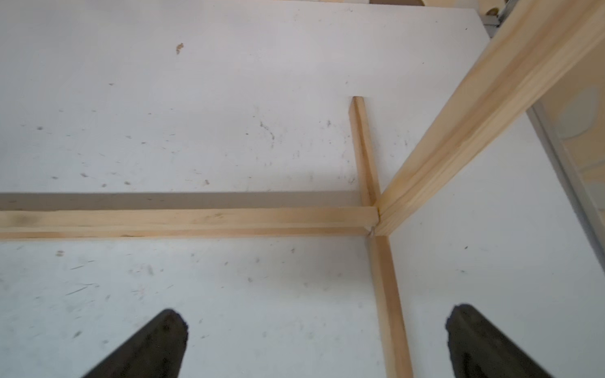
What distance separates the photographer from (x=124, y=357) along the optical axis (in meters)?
0.08

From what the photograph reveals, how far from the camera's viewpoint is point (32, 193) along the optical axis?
0.26 metres

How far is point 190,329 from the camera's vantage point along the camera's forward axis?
0.729 ft

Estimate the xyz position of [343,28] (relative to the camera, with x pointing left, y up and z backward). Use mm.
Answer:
(-60, 218, -381)

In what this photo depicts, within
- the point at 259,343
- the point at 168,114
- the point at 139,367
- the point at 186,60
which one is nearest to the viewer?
the point at 139,367

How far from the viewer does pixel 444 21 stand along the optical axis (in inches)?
15.86

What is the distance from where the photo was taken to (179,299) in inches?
9.08

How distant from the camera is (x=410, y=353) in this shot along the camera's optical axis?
220mm

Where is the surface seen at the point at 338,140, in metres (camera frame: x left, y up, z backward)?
(-0.041, 0.051, -0.300)

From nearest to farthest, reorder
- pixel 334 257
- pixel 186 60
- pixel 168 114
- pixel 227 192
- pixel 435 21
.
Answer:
pixel 334 257 < pixel 227 192 < pixel 168 114 < pixel 186 60 < pixel 435 21

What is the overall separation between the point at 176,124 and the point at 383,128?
23.3cm

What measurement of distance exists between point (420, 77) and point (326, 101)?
136mm

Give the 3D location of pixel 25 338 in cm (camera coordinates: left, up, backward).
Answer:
(20.5, -10.2, -21.7)

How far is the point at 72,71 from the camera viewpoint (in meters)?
0.33

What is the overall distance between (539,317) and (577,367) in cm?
3.9

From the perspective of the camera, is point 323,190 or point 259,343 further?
point 323,190

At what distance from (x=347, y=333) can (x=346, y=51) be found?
0.32 meters

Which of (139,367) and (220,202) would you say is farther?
(220,202)

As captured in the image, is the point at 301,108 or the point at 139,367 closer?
the point at 139,367

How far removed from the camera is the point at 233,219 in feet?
0.72

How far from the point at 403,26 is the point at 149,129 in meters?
0.37

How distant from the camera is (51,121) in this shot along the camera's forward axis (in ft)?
0.97

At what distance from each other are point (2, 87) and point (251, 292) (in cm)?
35.9
